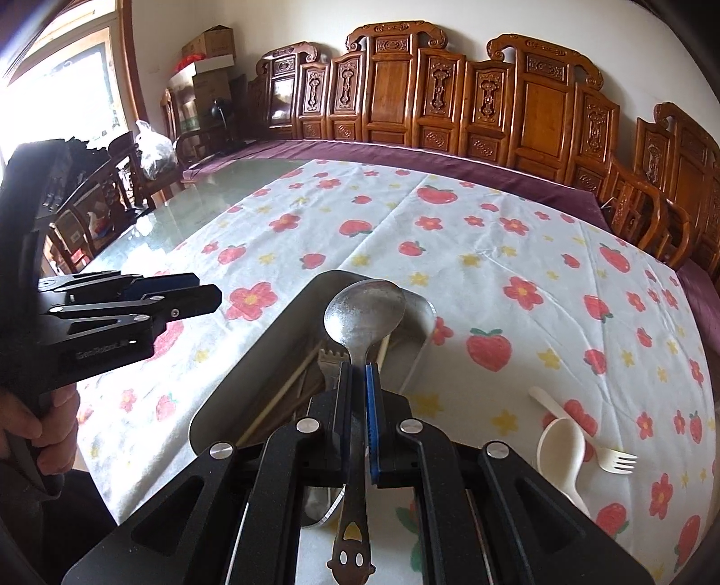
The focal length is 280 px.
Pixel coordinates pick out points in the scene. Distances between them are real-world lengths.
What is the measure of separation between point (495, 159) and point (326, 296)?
3.568ft

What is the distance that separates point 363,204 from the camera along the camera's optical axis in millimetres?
476

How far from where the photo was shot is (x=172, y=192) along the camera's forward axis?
137.7 cm

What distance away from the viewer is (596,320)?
0.261 metres

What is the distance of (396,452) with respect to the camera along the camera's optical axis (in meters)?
0.073

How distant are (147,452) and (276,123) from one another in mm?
1774

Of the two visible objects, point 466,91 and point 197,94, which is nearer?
point 466,91

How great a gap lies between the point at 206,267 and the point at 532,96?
4.147 ft

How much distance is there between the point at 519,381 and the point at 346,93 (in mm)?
1462

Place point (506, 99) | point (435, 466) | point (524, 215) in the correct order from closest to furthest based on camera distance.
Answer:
point (435, 466), point (524, 215), point (506, 99)

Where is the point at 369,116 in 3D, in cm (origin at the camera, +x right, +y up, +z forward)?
(5.3, 91.1, 113.1)

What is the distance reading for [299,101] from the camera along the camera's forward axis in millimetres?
1253

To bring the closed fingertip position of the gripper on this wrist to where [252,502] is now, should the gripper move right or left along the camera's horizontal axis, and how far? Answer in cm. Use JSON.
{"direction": "left", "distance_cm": 2.5}

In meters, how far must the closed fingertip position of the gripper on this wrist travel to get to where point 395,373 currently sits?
0.124

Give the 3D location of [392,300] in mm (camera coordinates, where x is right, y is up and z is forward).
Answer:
(18, 2, 146)

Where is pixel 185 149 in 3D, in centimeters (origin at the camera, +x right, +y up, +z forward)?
(-102.7, 91.6, 122.3)

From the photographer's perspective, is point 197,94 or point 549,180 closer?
point 549,180

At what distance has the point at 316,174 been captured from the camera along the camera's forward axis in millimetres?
601

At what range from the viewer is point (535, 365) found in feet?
0.770

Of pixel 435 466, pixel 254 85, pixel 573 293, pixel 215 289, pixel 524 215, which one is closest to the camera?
pixel 435 466

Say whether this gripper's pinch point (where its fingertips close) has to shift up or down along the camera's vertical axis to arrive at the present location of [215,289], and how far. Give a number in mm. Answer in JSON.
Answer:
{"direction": "up", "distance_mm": 45}

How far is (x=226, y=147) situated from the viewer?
4.585 ft

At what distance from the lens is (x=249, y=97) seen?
1379 mm

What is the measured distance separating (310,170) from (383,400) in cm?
66.5

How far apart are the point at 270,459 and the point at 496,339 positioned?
0.851 ft

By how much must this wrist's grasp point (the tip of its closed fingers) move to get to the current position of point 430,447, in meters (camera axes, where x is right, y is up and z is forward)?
(0.019, -0.004, -0.060)

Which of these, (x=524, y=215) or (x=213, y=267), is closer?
(x=213, y=267)
